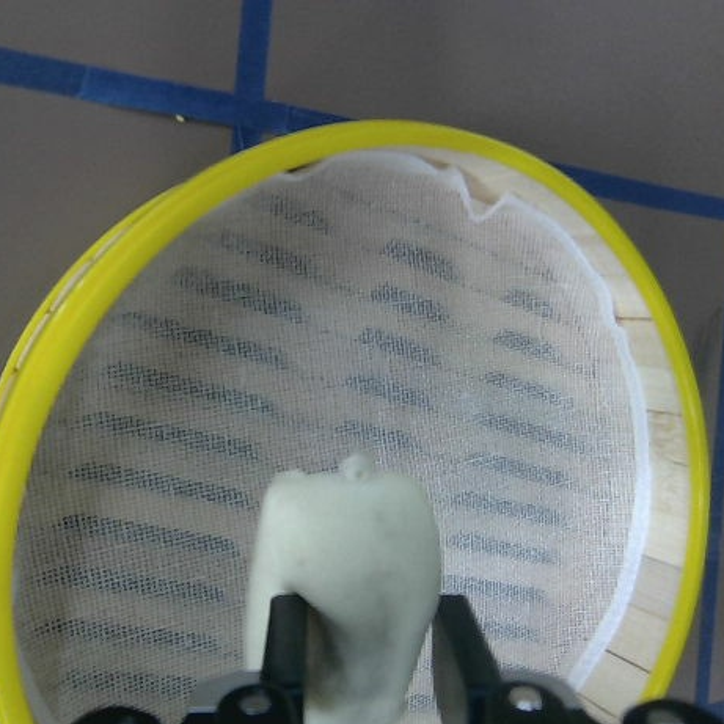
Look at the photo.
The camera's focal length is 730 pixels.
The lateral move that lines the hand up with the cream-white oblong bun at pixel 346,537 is 5 mm to the left.
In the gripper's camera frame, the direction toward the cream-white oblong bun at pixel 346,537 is up.
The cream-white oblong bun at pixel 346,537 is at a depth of 155 mm.
